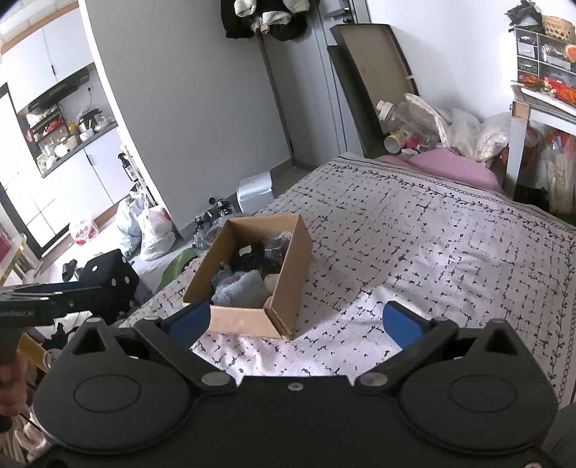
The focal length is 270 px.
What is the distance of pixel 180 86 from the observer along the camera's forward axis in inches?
45.71

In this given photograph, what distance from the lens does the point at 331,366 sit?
33.0 cm

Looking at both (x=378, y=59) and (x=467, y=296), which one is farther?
(x=378, y=59)

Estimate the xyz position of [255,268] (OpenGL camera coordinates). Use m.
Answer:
(-0.074, -0.058, -0.485)

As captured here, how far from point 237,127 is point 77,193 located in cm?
169.6

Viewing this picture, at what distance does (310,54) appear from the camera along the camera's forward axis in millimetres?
1180

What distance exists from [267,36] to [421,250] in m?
1.523

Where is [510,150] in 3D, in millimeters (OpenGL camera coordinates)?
(552, 223, -497)

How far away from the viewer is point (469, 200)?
1.648ft

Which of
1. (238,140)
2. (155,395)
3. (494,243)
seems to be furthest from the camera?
(238,140)

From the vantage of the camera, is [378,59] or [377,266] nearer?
[377,266]

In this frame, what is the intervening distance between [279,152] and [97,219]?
6.043 feet

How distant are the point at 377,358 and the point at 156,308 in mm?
441

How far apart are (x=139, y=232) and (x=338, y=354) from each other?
1543mm

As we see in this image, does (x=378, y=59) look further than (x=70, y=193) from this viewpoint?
No

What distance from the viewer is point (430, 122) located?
702 millimetres

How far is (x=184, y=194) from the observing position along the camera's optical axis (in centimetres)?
143.5

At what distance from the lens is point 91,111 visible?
1799mm

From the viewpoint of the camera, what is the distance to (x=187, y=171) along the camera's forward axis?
1394mm

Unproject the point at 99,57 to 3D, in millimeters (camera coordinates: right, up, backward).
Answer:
(-950, 868, -807)

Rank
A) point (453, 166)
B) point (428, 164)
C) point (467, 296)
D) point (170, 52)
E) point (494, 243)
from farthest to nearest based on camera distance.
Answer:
point (170, 52), point (428, 164), point (453, 166), point (494, 243), point (467, 296)

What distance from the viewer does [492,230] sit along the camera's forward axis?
1.382ft

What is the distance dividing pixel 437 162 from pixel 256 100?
4.081 feet
